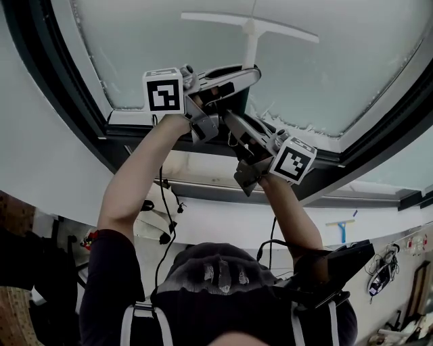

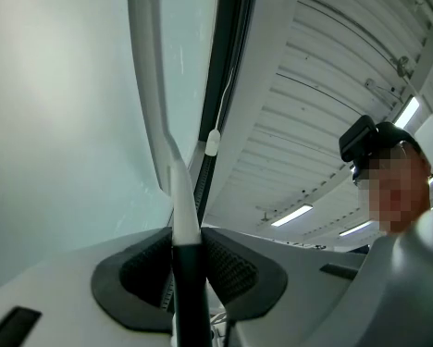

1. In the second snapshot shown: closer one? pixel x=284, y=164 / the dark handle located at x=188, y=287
the dark handle located at x=188, y=287
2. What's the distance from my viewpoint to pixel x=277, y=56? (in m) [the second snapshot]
1.02 metres
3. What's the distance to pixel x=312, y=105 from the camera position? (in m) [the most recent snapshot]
1.44 metres
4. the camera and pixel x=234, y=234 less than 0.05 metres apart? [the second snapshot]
no
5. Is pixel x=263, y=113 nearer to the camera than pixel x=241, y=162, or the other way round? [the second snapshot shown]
pixel x=263, y=113
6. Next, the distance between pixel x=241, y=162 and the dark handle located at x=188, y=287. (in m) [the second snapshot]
2.19 metres
